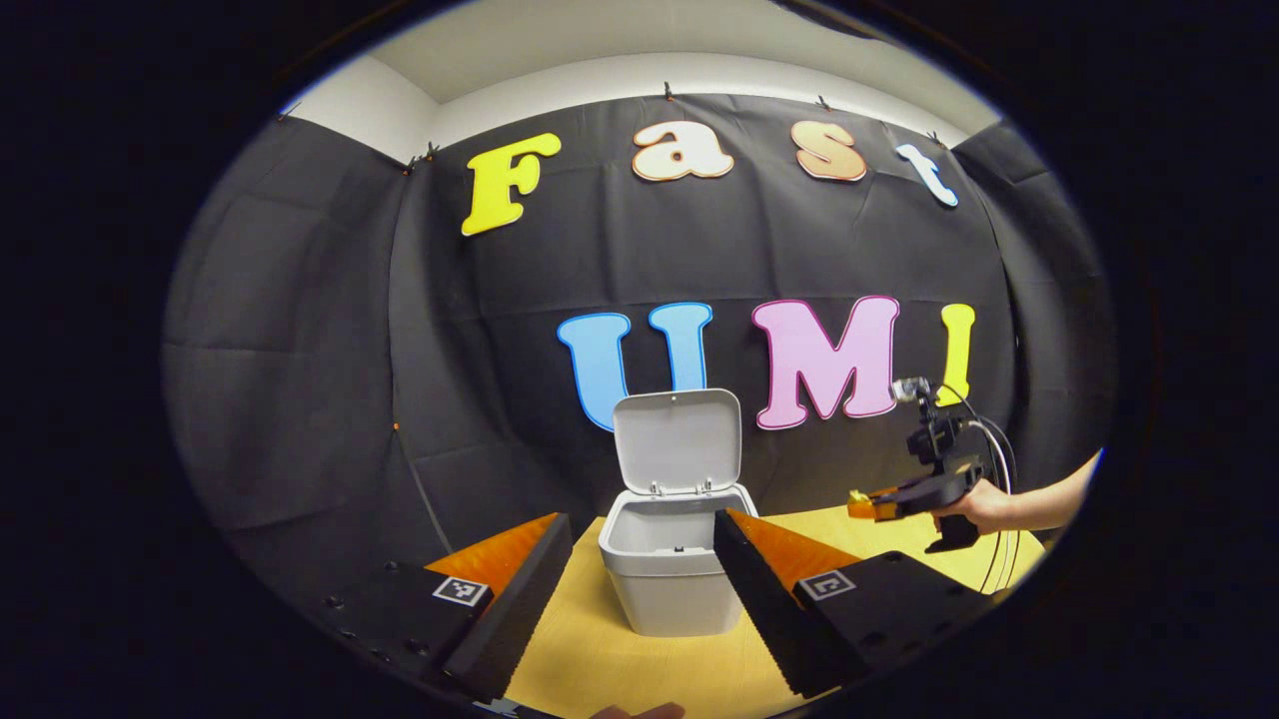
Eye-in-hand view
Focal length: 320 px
Set the gripper width for the lid: how wide is it?
Answer: 0.198 m.
